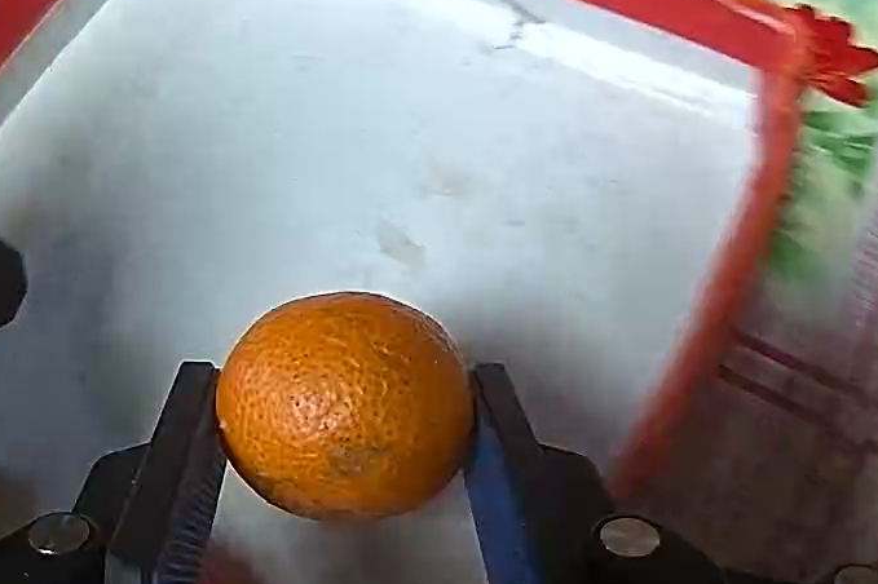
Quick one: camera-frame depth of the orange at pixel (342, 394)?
around 10 centimeters
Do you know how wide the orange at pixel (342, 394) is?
around 4 centimeters
